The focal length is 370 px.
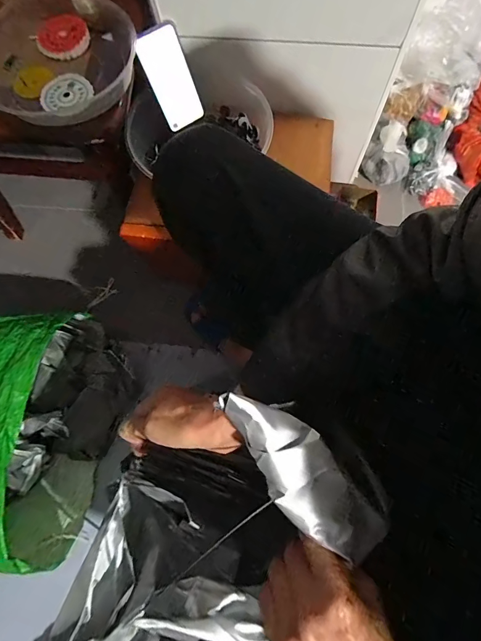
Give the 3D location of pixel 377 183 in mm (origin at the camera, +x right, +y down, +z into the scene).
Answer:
(350, -352, 875)

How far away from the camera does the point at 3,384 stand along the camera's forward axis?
62.0 cm

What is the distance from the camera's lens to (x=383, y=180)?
0.846 m

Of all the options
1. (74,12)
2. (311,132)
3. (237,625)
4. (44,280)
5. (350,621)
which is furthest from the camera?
(44,280)

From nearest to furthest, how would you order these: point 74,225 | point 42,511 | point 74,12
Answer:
point 74,12, point 42,511, point 74,225

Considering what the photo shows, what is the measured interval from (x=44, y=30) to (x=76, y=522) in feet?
2.826

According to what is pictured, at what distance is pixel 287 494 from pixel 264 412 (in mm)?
69

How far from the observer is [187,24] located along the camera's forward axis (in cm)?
51.8

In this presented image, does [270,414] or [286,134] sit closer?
[270,414]

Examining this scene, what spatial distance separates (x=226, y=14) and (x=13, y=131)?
355 mm

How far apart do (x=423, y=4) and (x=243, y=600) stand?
1028 mm

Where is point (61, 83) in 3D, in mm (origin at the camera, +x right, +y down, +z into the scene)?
(-254, -343, 509)

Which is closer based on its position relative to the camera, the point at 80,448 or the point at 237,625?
the point at 237,625

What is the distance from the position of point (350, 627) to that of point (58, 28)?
77.1cm

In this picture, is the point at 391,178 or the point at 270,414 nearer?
the point at 270,414

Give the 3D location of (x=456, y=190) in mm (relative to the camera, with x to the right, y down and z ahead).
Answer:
(547, -330, 852)

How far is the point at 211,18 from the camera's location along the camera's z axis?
51.0 cm

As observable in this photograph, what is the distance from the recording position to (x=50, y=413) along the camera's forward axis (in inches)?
29.22

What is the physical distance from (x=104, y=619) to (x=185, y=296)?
0.622 m

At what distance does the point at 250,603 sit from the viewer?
343mm

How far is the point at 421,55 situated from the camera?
70.8cm

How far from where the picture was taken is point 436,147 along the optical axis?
823mm

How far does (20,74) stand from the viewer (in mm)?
519
